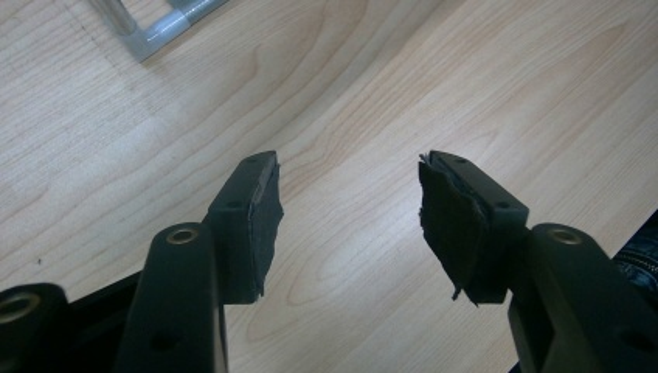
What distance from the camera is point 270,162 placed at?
4.30 inches

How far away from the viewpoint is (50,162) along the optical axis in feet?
0.58

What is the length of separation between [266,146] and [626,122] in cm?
26.6

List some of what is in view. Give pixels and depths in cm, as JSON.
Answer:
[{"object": "bench", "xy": [349, 94], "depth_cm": 21.0}]

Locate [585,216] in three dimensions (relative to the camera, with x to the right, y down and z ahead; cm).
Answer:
(18.3, 2.1, 23.8)

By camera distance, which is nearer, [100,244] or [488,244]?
[488,244]

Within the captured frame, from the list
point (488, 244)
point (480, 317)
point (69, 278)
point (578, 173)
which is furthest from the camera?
point (578, 173)

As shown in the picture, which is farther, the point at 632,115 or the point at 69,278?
the point at 632,115

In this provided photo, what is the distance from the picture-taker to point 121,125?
0.18 metres

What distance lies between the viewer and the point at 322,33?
0.21 meters

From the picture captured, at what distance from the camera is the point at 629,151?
0.25m

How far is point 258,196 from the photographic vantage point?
0.09 meters

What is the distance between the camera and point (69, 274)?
0.17 metres

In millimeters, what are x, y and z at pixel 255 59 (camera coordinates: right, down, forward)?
(-44, -76, 200)

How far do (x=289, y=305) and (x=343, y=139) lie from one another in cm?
10.4

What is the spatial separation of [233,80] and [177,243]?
0.15 meters

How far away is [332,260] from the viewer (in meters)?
0.20

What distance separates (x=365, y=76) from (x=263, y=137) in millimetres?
75
